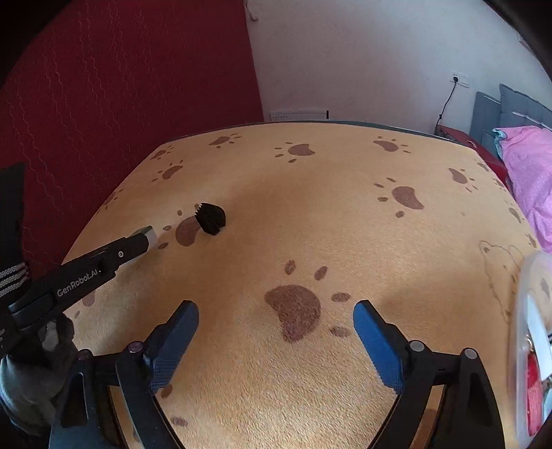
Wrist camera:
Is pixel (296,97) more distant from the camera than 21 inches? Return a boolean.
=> true
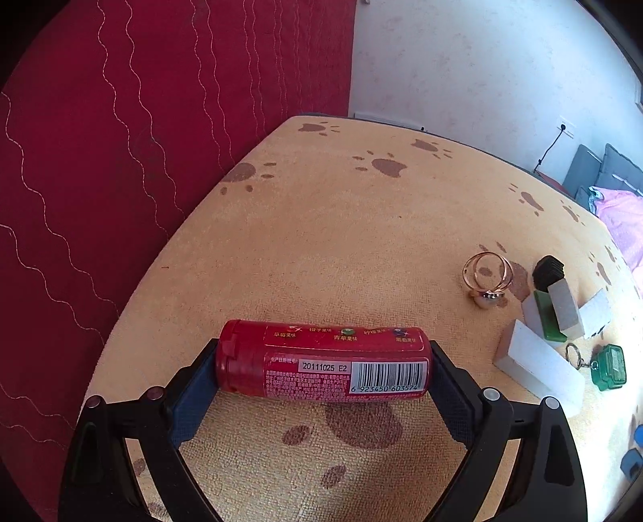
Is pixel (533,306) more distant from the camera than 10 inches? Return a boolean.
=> false
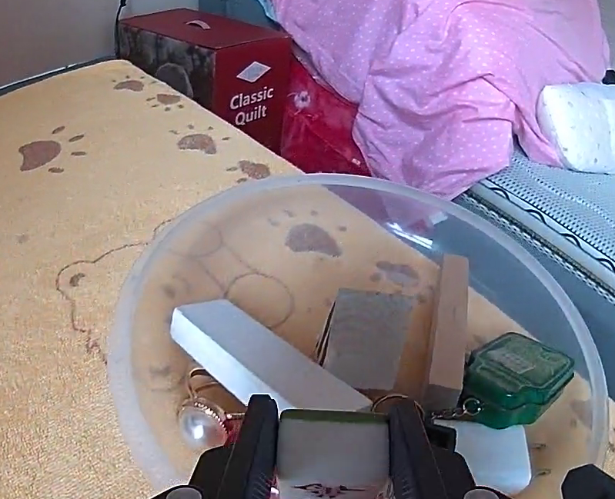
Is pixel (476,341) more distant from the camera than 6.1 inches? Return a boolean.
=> true
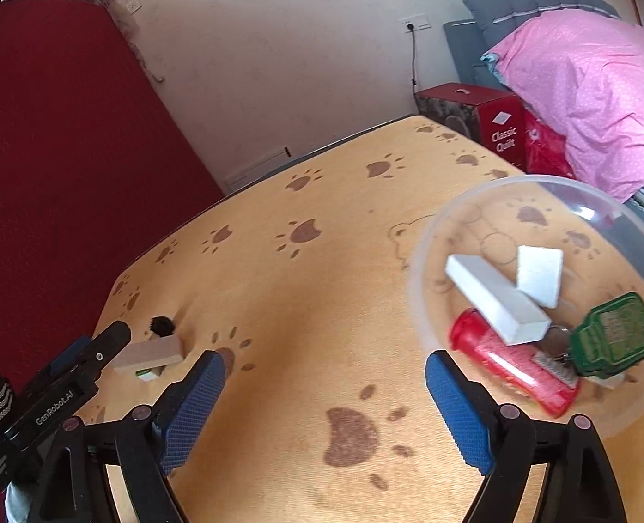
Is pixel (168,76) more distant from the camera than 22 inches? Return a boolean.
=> true
